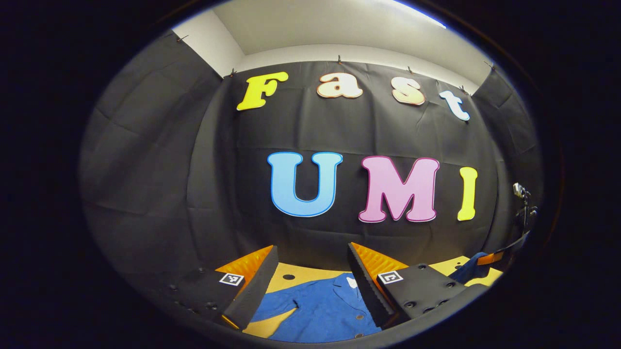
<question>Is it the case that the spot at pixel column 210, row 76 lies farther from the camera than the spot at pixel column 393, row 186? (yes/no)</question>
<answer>yes</answer>
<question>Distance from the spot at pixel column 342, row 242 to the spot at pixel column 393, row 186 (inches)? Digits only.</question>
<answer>13.6</answer>
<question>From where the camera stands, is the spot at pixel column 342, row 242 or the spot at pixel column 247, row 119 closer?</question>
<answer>spot at pixel column 342, row 242</answer>
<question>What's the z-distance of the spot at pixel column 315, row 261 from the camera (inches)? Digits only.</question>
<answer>26.0</answer>
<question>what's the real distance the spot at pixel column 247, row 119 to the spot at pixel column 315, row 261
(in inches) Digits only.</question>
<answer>35.8</answer>
